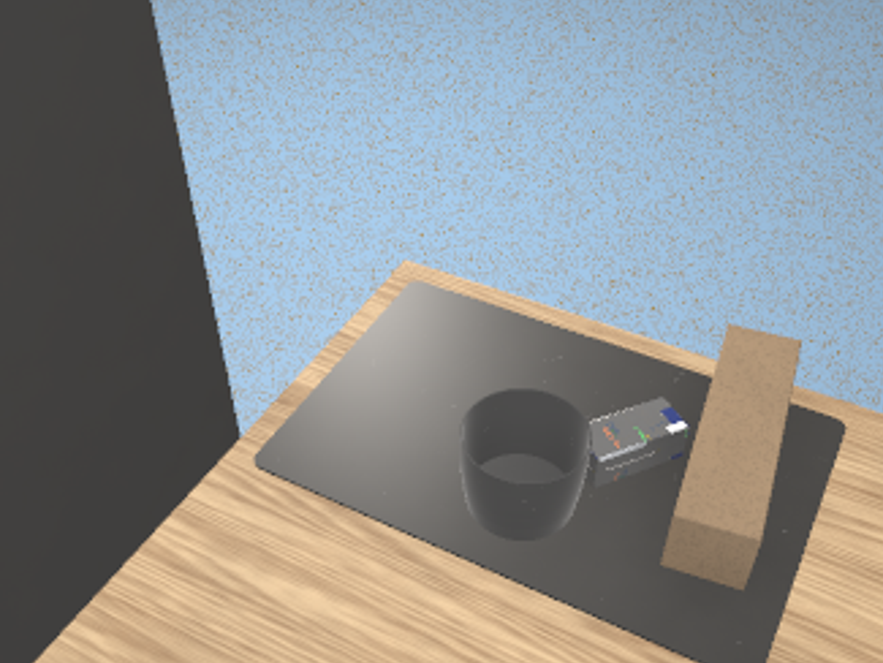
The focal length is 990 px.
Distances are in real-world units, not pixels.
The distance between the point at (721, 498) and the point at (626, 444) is 91mm.
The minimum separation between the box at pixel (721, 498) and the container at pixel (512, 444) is 65mm.
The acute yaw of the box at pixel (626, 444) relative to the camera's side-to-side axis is 25°.
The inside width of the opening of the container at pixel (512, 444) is 91mm.
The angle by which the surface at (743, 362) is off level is 0°.
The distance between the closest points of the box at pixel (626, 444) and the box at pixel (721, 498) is 7mm.
